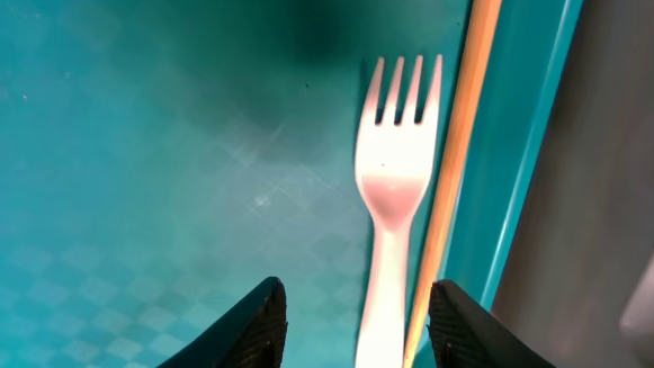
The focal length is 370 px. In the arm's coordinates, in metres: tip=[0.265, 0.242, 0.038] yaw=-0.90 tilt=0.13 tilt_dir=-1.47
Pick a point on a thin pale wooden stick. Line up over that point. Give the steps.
Thin pale wooden stick: pixel (484, 7)
Where the gripper would land: (343, 204)
Gap right in the picture ~ 0.041 m
Gap up in the picture ~ 0.066 m
Picture right, in the arm's axes = (cos(yaw), sin(yaw)) = (cos(-0.90), sin(-0.90)) = (0.622, -0.783)
Picture up, in the arm's axes = (-sin(yaw), cos(yaw)) = (0.783, 0.622)
Move = gap right * picture right + gap up * picture up = 0.041 * (0.622, -0.783) + 0.066 * (0.783, 0.622) = (0.077, 0.009) m
New position = tip + move = (0.265, 0.242) + (0.077, 0.009) = (0.342, 0.251) m
Distance to move = sqrt(0.077**2 + 0.009**2) = 0.078 m
Lined up already (within 0.02 m)? 0.078 >= 0.02, so no
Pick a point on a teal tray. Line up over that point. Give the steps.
Teal tray: pixel (186, 68)
Where the gripper would land: (343, 204)
Gap right in the picture ~ -0.044 m
Gap up in the picture ~ 0.050 m
Picture right, in the arm's axes = (cos(yaw), sin(yaw)) = (cos(-0.90), sin(-0.90)) = (0.622, -0.783)
Picture up, in the arm's axes = (-sin(yaw), cos(yaw)) = (0.783, 0.622)
Move = gap right * picture right + gap up * picture up = -0.044 * (0.622, -0.783) + 0.050 * (0.783, 0.622) = (0.012, 0.066) m
New position = tip + move = (0.265, 0.242) + (0.012, 0.066) = (0.277, 0.308) m
Distance to move = sqrt(0.012**2 + 0.066**2) = 0.067 m
Lined up already (within 0.02 m)? 0.067 >= 0.02, so no
